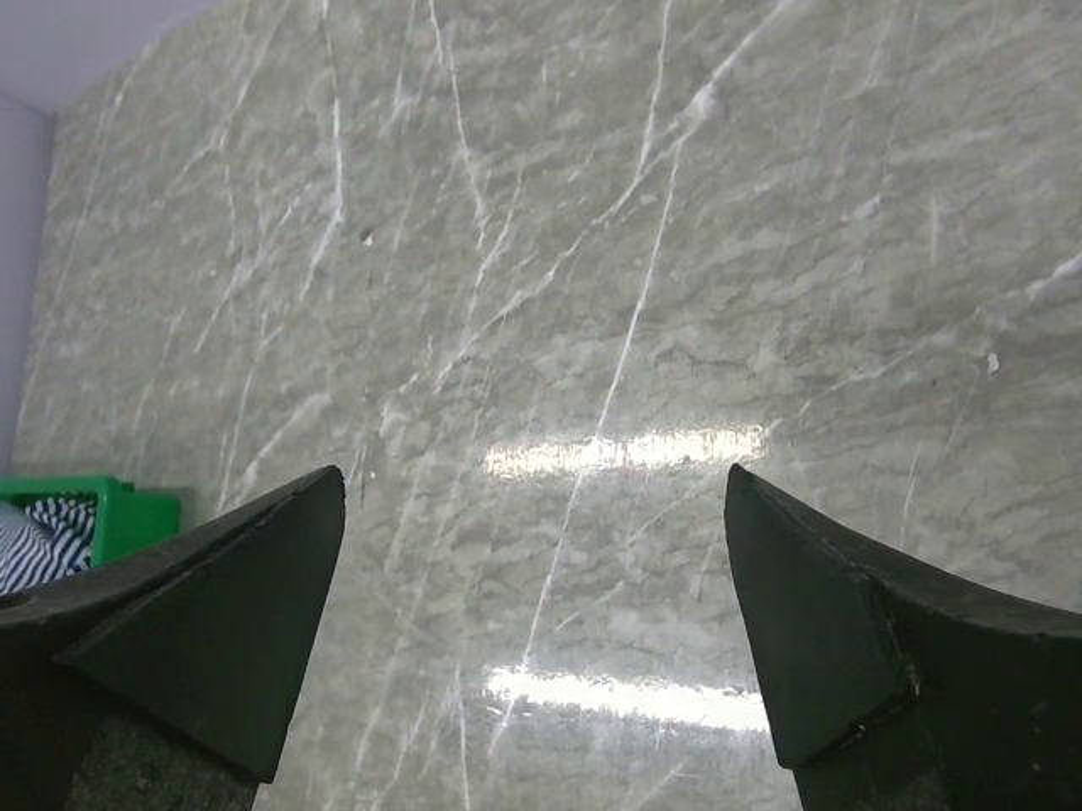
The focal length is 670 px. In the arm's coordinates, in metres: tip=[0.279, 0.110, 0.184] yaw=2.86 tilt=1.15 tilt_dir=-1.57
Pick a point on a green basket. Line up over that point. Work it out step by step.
Green basket: at (132, 519)
Where the gripper would land: (752, 510)
Offset right in the picture ≈ -0.425 m
Offset up in the picture ≈ -0.002 m
Picture right, in the arm's axes = (cos(yaw), sin(yaw)) = (cos(2.86), sin(2.86)) = (-0.961, 0.278)
Picture up, in the arm's axes = (-sin(yaw), cos(yaw)) = (-0.278, -0.961)
Move = offset right * picture right + offset up * picture up = -0.425 * (-0.961, 0.278) + (-0.002) * (-0.278, -0.961) = (0.409, -0.116) m
Goal = tip + move = (0.279, 0.110) + (0.409, -0.116) = (0.688, -0.006) m
Distance to move = sqrt(0.409^2 + (-0.116)^2) = 0.425 m
Already lined up (within 0.02 m)? 0.425 >= 0.02, so no
